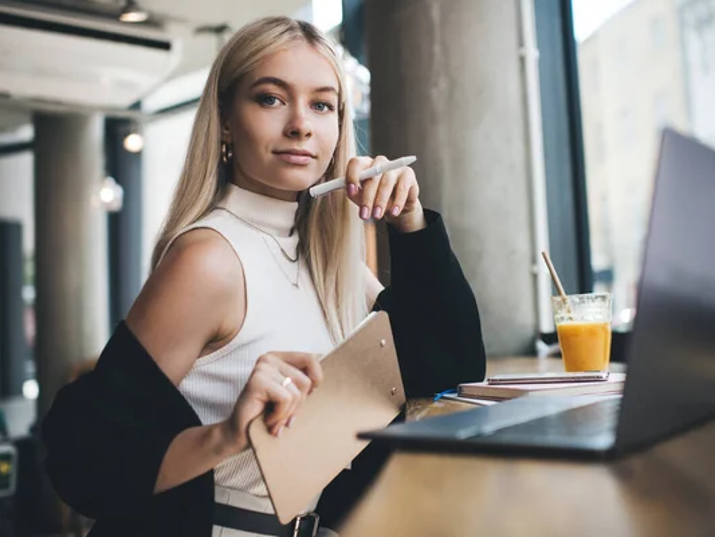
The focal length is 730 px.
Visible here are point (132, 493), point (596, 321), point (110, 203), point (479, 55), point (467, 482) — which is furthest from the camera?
point (110, 203)

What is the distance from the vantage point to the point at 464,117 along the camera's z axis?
237 cm

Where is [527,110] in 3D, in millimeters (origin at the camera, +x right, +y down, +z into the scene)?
(565, -522, 2425)

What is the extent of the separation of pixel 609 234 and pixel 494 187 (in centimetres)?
65

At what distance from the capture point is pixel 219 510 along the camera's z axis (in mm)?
1067

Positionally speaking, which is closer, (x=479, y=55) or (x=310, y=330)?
(x=310, y=330)

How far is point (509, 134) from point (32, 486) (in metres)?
5.12

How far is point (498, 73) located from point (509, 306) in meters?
0.77

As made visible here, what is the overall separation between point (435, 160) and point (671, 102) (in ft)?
2.71

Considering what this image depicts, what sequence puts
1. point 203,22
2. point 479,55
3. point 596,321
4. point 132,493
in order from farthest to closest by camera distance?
point 203,22 > point 479,55 > point 596,321 > point 132,493

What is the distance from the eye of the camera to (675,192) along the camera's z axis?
22.6 inches

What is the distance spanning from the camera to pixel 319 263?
139 centimetres

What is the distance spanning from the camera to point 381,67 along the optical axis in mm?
2487

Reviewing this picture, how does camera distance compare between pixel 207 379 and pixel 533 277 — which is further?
pixel 533 277

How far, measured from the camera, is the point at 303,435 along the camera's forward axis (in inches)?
33.3

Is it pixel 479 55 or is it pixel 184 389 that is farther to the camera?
pixel 479 55

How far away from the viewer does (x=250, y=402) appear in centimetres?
83

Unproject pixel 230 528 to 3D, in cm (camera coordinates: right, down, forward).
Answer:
(-18, 37, 106)

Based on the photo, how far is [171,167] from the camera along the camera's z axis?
720 centimetres

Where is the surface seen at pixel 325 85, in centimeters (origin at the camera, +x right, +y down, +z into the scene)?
(-6, -33, 132)

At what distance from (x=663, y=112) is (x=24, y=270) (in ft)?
25.4

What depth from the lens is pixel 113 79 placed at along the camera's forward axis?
5.08 meters

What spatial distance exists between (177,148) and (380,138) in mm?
4499
